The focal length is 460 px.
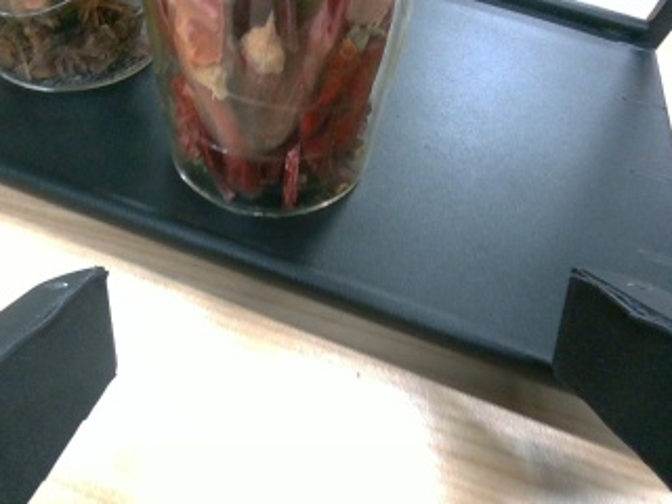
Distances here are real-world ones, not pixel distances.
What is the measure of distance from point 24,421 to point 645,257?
6.31 inches

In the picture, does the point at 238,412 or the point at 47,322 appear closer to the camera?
the point at 47,322

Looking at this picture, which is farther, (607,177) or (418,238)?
(607,177)

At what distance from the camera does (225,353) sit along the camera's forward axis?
115mm

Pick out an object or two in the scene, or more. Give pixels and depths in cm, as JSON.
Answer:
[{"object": "chilli jar", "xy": [271, 95], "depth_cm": 10.4}]

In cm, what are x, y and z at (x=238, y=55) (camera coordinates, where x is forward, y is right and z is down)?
(9.6, -2.1, -4.2)

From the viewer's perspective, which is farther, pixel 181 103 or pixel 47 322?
pixel 181 103

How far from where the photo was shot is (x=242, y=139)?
4.48 inches

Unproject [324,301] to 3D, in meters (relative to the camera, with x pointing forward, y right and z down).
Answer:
(0.128, -0.003, 0.014)

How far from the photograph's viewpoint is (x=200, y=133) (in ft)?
0.38

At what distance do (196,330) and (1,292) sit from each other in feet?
0.17

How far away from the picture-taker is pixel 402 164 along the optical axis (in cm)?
15.3

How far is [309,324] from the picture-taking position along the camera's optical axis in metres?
0.12

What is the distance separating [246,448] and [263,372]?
0.02 m

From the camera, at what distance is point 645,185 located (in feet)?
0.54

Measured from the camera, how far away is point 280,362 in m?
0.12

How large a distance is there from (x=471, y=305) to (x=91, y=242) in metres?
0.11

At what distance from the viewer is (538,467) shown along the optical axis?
112mm
